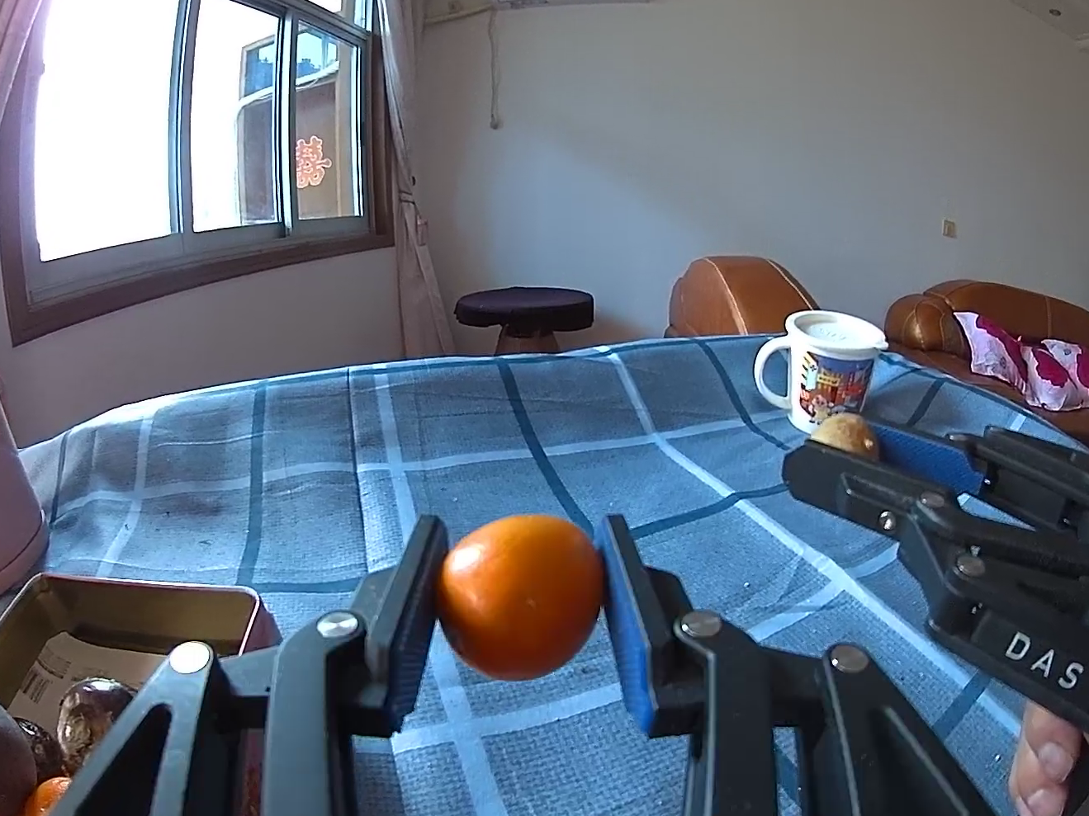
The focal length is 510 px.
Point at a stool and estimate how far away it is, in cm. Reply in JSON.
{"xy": [527, 315], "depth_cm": 203.6}
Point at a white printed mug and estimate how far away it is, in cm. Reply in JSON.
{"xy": [830, 348], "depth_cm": 36.5}
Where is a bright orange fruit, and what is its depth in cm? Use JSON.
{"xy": [523, 583], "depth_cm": 9.0}
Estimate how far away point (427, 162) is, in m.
2.41
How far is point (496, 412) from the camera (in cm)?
39.9
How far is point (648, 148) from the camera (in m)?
2.17
